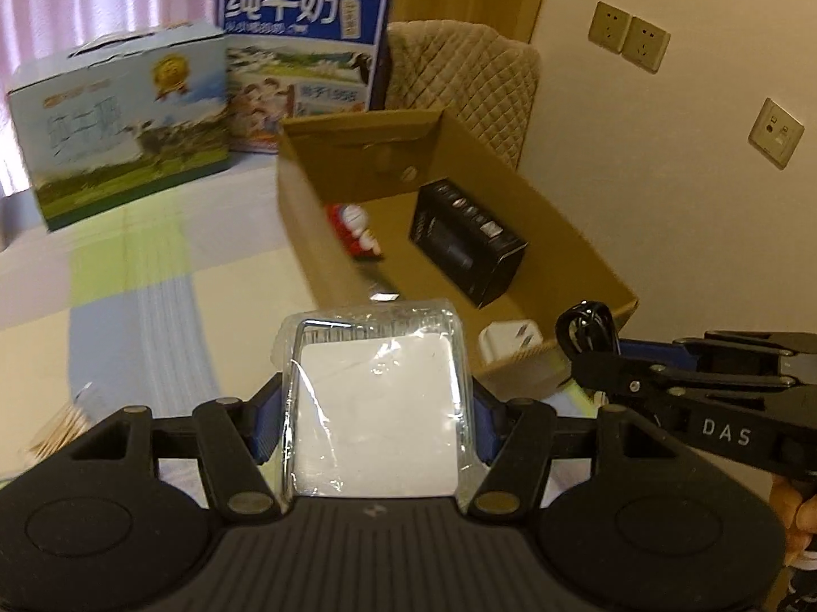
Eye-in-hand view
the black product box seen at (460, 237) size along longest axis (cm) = 13.6
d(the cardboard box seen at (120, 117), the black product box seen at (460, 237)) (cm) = 41.6
